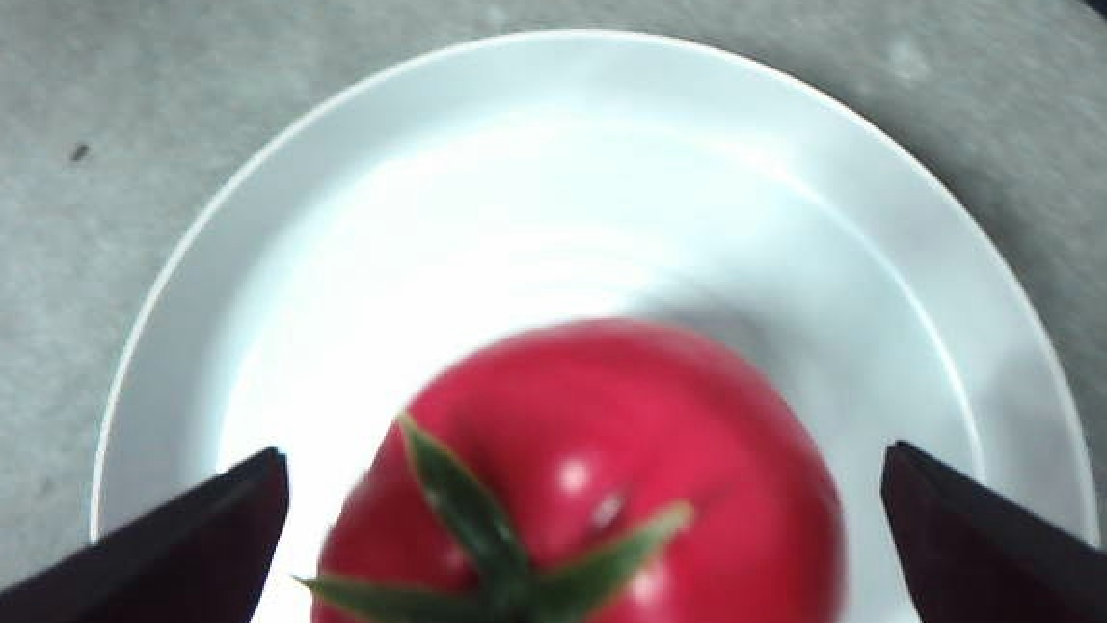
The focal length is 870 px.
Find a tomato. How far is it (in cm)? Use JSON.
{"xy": [598, 444], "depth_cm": 11.9}
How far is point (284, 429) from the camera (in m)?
0.185
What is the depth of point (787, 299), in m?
0.173
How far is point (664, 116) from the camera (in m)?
0.179
